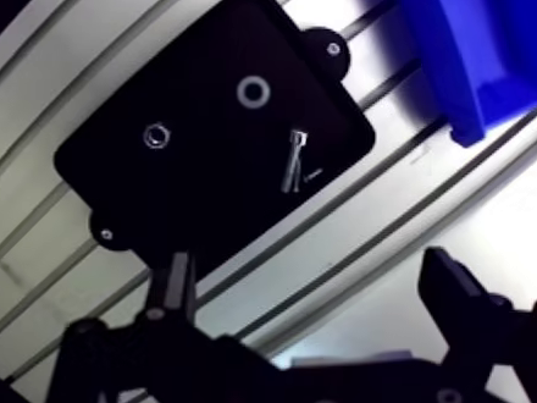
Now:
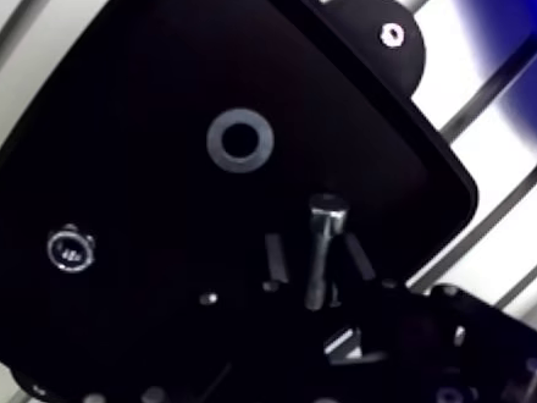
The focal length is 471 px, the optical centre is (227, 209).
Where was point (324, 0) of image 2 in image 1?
[301, 30]
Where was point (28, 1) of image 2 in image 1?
[156, 6]
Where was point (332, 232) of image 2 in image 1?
[300, 144]
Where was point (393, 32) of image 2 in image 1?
[333, 47]
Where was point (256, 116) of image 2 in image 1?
[263, 81]
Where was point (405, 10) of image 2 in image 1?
[342, 39]
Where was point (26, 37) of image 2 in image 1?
[153, 24]
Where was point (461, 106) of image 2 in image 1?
[372, 93]
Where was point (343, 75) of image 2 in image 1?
[307, 66]
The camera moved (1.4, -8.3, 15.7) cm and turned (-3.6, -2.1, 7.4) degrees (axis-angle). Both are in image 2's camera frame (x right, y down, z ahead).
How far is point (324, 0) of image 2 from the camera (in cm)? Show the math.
Match in image 1: (301, 30)
Lens distortion: too large to triangulate
Depth ≈ 14.7 cm
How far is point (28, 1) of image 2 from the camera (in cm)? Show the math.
Match in image 1: (156, 6)
Lens distortion: too large to triangulate
Depth ≈ 14.9 cm
